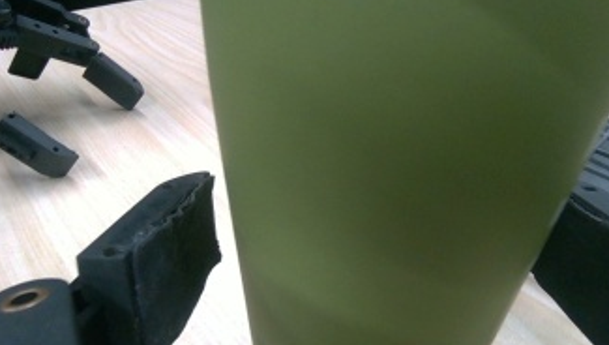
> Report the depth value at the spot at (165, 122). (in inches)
About 11.9 inches.
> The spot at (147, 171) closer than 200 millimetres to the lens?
No.
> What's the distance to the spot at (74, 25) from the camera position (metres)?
About 0.295 metres.
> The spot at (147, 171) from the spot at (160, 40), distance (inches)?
About 8.5 inches.
